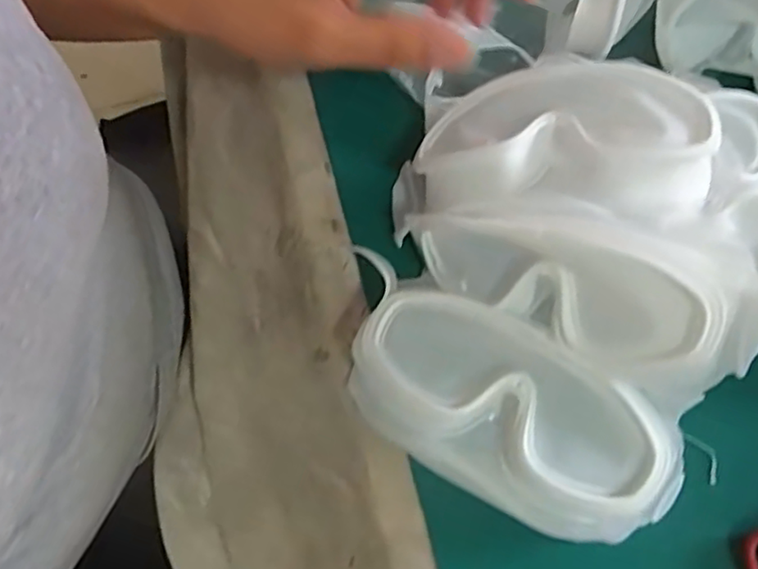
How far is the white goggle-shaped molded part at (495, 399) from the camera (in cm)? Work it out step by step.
Endpoints: (363, 322), (669, 507)
Real size ≈ 15.3 cm
Size in pixels = √((669 − 363)² + (507 − 322)²) = 358 px
Focal length ≈ 650 px
Depth = focal length × real size ÷ size in pixels = 650 × 15.3 ÷ 358 = 27.8 cm
